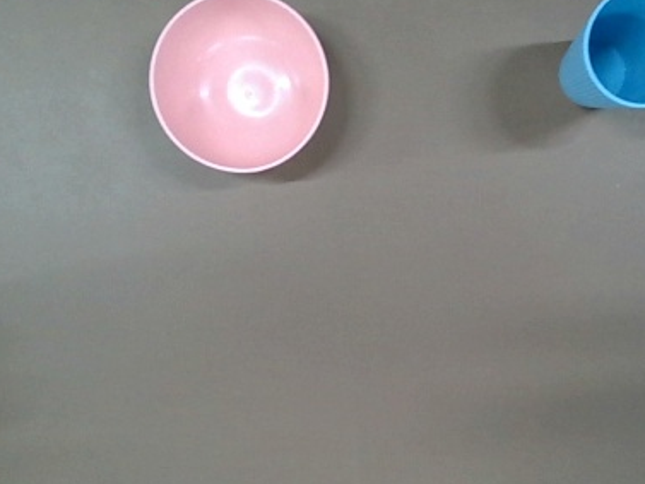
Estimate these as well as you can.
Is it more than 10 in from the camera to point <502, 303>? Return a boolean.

true

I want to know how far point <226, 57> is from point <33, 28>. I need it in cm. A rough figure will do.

About 17 cm.

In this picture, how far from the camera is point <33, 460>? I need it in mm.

Close to 600 mm.

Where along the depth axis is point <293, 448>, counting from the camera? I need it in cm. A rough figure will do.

58 cm from the camera.

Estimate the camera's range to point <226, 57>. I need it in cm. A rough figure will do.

It's 54 cm away.

